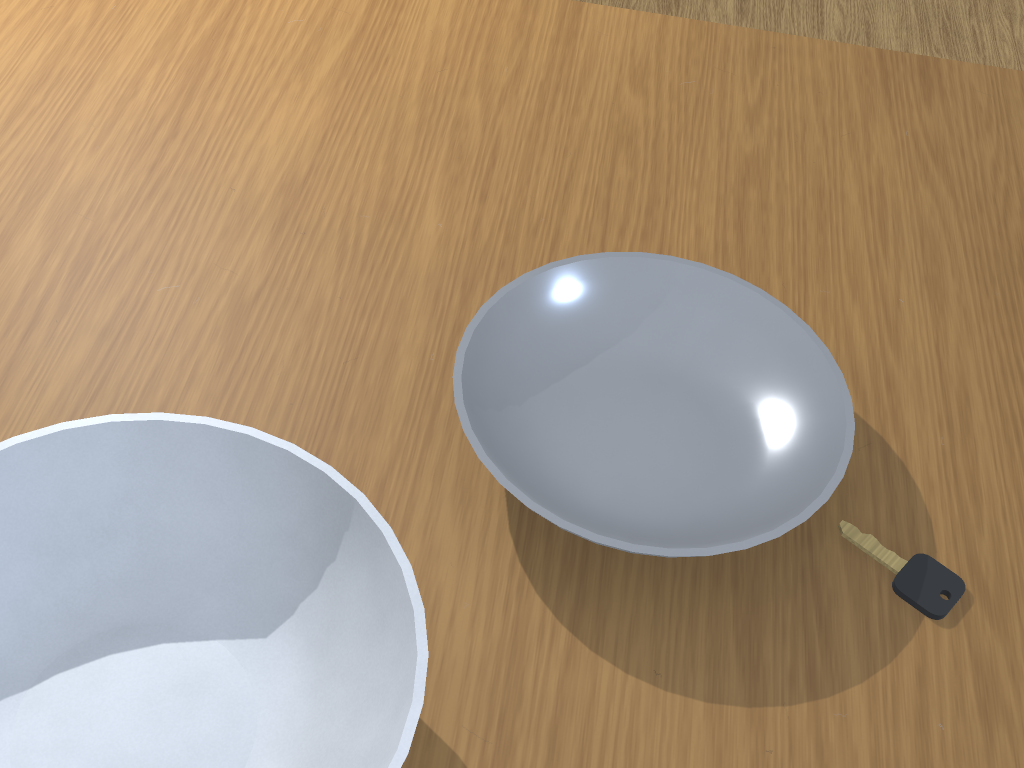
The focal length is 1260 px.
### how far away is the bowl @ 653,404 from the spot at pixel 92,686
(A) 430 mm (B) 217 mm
B

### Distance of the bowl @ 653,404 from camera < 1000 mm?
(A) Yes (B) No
A

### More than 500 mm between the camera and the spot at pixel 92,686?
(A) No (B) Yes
A

